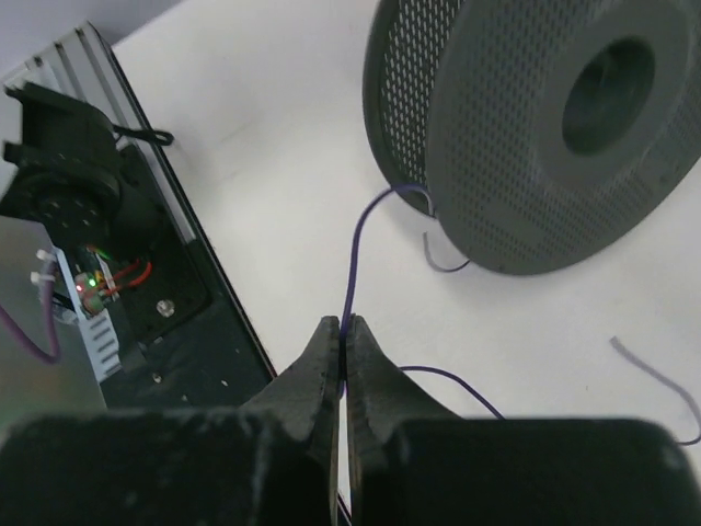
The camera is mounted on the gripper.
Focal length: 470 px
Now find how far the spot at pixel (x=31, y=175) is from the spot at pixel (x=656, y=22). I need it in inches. 14 inches
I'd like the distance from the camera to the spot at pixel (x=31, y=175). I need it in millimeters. 287 millimeters
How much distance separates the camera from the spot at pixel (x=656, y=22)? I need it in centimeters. 21 centimeters
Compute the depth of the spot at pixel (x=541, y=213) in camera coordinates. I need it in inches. 10 inches
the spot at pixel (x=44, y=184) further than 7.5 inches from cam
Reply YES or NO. YES
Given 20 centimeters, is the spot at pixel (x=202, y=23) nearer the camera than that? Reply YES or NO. NO
